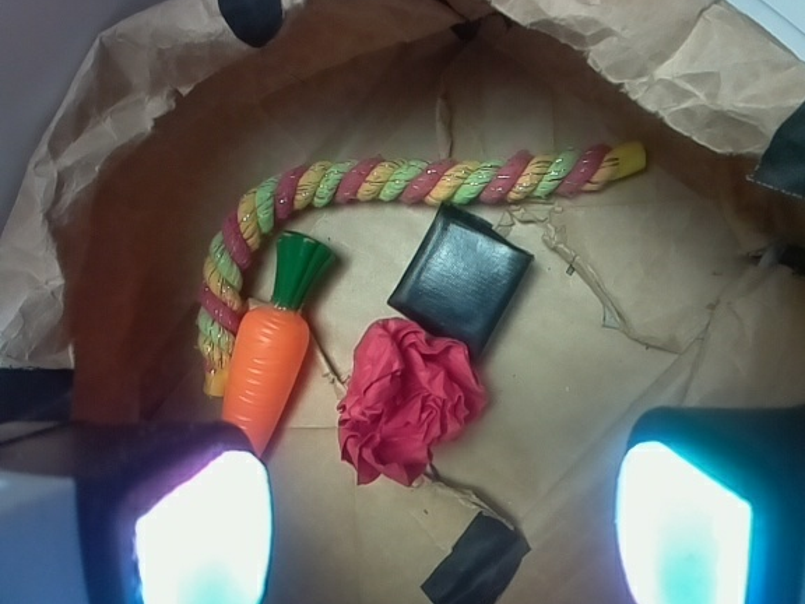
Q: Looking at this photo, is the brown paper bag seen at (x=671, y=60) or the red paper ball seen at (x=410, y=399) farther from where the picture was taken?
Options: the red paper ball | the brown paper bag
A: the red paper ball
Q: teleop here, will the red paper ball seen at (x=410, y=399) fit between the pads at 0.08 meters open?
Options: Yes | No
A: Yes
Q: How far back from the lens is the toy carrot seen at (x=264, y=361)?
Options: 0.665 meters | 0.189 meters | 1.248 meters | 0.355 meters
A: 0.189 meters
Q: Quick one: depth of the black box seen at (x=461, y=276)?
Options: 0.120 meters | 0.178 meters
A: 0.178 meters
